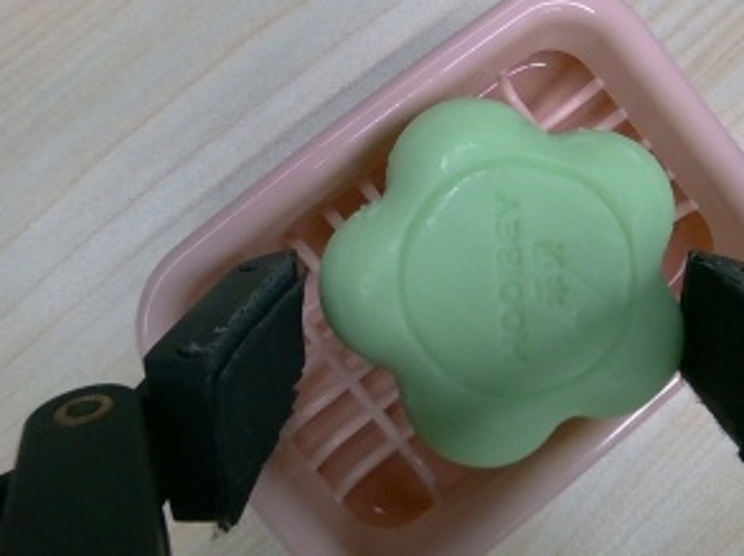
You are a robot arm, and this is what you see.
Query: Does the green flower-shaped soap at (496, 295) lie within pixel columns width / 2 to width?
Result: yes
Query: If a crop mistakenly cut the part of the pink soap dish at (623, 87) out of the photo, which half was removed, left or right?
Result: right
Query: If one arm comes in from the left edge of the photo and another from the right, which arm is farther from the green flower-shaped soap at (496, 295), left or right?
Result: left
